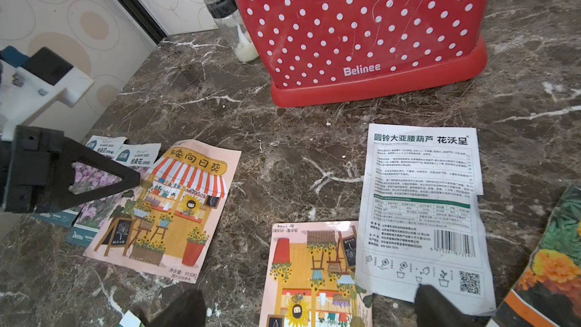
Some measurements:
Printing this photo line by line beginning at the top, would the white-backed packet at (423, 208) start printing later than the red toaster?
Answer:
yes
If a grasp were aimed at the exact centre of this view, on which side of the white-backed packet at (423, 208) would the gripper close, left or right?
Answer:
left
